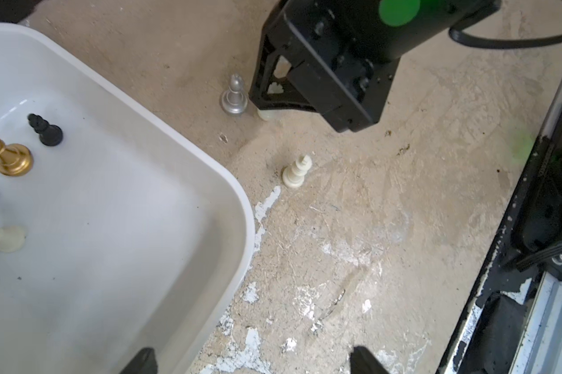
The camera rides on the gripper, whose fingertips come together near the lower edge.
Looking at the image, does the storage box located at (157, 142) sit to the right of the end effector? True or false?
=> false
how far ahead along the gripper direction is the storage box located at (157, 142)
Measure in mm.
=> about 146 mm
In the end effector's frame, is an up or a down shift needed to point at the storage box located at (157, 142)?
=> up
